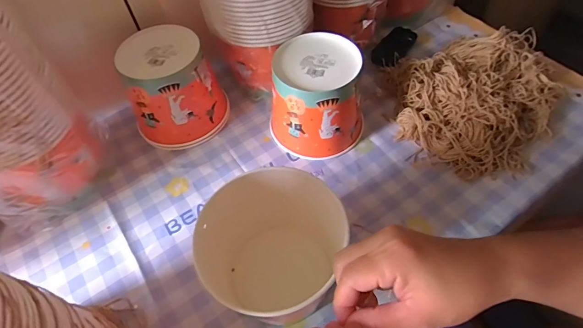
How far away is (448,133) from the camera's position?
57.3cm

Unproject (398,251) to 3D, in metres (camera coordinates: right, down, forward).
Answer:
(0.071, 0.059, 0.242)

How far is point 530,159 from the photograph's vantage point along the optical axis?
1.890 ft

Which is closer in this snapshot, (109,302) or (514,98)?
(109,302)

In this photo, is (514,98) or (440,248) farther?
(514,98)

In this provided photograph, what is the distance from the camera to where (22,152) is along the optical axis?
1.443ft

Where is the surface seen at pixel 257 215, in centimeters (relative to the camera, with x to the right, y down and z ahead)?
(-4.8, 7.2, 51.1)

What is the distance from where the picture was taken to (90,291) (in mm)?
492

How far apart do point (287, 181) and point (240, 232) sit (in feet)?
0.404

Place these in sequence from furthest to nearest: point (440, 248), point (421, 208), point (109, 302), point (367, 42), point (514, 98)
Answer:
point (367, 42)
point (514, 98)
point (421, 208)
point (109, 302)
point (440, 248)

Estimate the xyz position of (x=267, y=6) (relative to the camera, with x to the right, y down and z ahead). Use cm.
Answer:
(-3.4, -22.2, 51.1)

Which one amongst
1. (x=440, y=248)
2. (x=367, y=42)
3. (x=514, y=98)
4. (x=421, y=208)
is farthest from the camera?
(x=367, y=42)

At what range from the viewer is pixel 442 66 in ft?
2.021

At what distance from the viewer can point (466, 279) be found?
9.45 inches

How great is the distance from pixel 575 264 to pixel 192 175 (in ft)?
1.634

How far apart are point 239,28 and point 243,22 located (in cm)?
1.1

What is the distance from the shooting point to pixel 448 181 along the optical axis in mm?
557

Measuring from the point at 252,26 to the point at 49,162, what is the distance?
0.337 metres

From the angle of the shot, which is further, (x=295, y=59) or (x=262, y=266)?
(x=295, y=59)

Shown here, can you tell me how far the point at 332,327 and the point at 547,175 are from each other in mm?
497

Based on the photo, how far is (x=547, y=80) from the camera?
23.82 inches

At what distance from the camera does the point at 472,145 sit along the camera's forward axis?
1.804ft

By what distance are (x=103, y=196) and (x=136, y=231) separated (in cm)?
9.3
